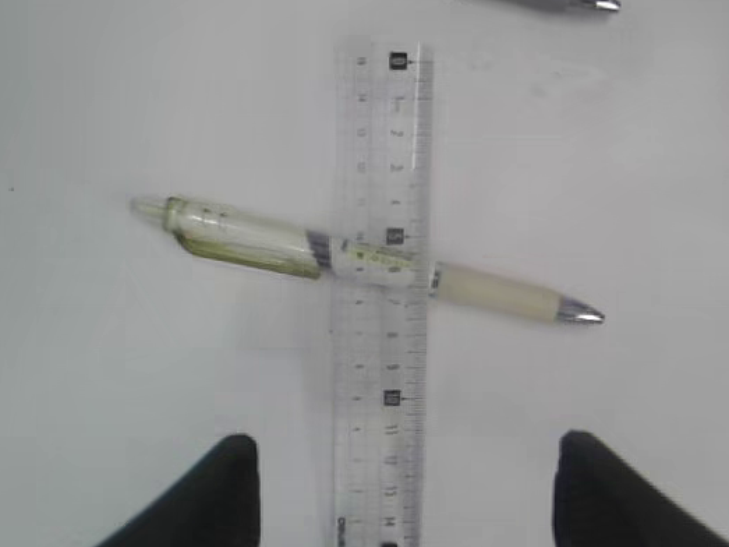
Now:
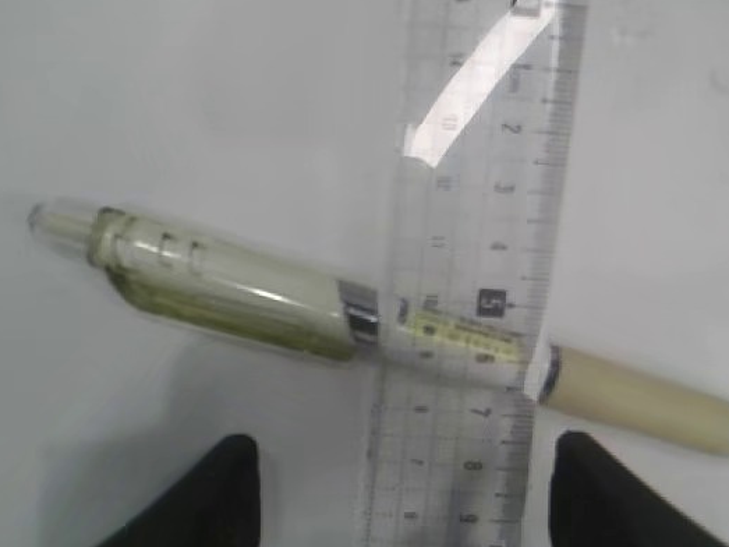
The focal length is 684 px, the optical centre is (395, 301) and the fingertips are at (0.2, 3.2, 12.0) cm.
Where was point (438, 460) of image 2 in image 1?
[371, 332]
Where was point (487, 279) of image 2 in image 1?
[391, 222]
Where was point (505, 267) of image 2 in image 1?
[401, 214]
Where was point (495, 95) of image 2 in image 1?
[386, 116]
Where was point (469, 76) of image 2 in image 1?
[370, 106]
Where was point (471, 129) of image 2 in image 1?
[374, 135]
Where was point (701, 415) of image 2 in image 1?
[530, 296]
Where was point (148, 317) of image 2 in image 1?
[199, 259]
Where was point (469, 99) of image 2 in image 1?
[371, 119]
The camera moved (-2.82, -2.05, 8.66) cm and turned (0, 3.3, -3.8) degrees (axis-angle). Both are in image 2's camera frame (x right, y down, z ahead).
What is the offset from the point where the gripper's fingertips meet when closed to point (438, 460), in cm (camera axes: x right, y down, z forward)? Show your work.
In image 1: (371, 332)
Lens distortion: small
With the camera's turn undone = (371, 332) rotated by (0, -3.3, 3.8) degrees = (329, 329)
Parallax in y = 329 − 460 = -131 px
Pixels from centre = 329 − 301 = 28 px
Depth = (focal length × move down − pixels from centre × move ahead) / parallax = (684 × (-2.05) − 28 × 8.66) / (-131) = (-1402.2 − 242.48) / (-131) = -1644.68 / (-131) = 12.6 cm
Right of the camera = (x − centre x) × depth / focal length = (438 − 395) × 12.6 / 684 = 0.8 cm
Down from the camera = (y − centre y) × depth / focal length = (460 − 301) × 12.6 / 684 = 2.9 cm
From the fingertips = (right, down, depth) − fingertips = (0.8, 2.9, 12.6) − (0.2, 3.2, 12.0) = (0.6, -0.3, 0.6) cm
Would closing now pinch that exact spot? maybe
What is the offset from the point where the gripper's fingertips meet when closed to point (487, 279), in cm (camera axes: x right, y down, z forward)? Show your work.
In image 1: (391, 222)
Lens distortion: small
With the camera's turn undone = (391, 222) rotated by (0, -3.3, 3.8) degrees = (357, 220)
Parallax in x = 357 − 487 = -130 px
Pixels from centre = 357 − 395 = -38 px
Depth = (focal length × move right − pixels from centre × move ahead) / parallax = (684 × (-2.82) − (-38) × 8.66) / (-130) = (-1928.88 − (-329.08)) / (-130) = -1599.8 / (-130) = 12.3 cm
Right of the camera = (x − centre x) × depth / focal length = (487 − 395) × 12.3 / 684 = 1.7 cm
Down from the camera = (y − centre y) × depth / focal length = (279 − 301) × 12.3 / 684 = -0.4 cm
From the fingertips = (right, down, depth) − fingertips = (1.7, -0.4, 12.3) − (0.2, 3.2, 12.0) = (1.5, -3.6, 0.3) cm
Would closing now pinch that exact spot? no
